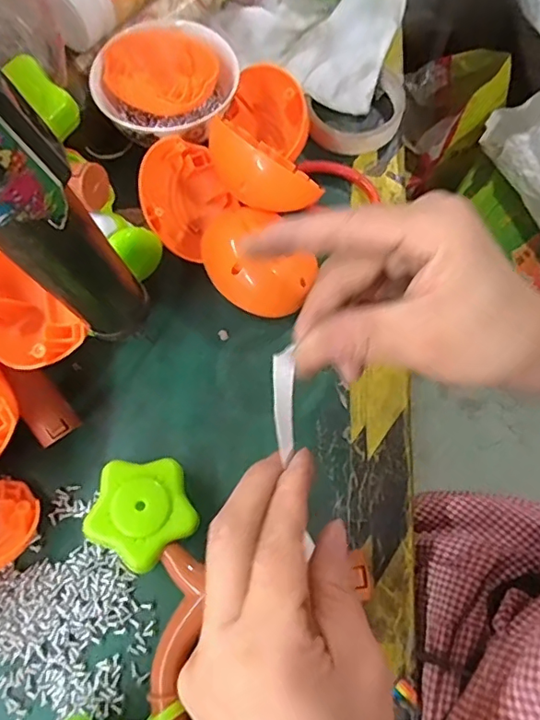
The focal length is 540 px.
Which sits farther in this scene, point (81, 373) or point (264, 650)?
point (81, 373)

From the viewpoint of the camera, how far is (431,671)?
331mm

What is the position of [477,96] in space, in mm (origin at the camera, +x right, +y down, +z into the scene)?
(326, -414, 844)

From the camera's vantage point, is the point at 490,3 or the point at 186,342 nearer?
the point at 186,342

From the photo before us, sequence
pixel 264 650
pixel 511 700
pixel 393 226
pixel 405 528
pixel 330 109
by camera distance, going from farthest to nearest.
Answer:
pixel 330 109 > pixel 405 528 > pixel 511 700 > pixel 393 226 > pixel 264 650

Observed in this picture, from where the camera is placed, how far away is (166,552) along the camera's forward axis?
1.097ft

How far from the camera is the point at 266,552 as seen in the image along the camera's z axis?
0.189m

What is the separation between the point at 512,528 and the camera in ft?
1.236

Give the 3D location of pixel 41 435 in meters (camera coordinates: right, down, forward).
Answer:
(-0.153, 0.051, 0.360)

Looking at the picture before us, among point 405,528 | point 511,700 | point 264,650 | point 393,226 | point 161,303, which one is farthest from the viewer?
point 161,303

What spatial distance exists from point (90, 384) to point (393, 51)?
14.69 inches

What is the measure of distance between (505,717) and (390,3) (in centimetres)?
52.1

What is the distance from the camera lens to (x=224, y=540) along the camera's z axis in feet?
0.633

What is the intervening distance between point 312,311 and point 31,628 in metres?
0.280

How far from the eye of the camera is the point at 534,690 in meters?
0.224

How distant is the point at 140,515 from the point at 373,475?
0.518ft

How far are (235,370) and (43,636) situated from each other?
21.1cm

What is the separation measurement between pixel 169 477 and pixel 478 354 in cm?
21.2

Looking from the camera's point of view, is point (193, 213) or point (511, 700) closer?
point (511, 700)

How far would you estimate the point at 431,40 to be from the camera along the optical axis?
95.7 centimetres

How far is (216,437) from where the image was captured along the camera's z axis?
0.381 m

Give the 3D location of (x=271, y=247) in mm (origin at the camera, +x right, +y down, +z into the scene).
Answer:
(1, -43, 205)

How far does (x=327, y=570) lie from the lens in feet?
0.682
